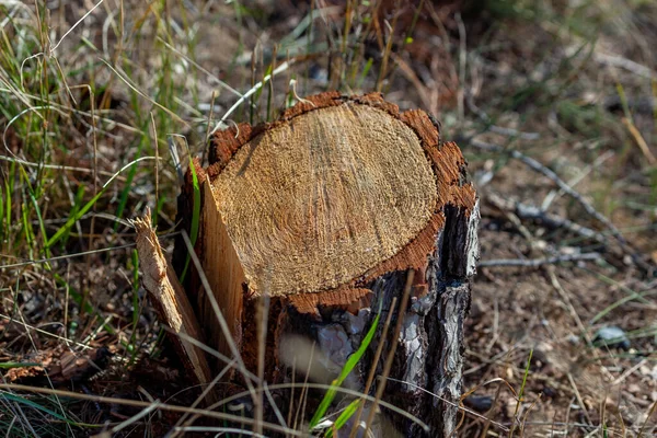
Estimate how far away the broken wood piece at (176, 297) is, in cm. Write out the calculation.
Endpoints: (134, 219), (206, 385)
True size ≈ 14.9 cm
Apparent size = √((206 − 134)² + (385 − 219)²) = 181 px
Focal length ≈ 1900 px
Depth = focal length × true size / apparent size = 1900 × 14.9 / 181 = 156.4 cm
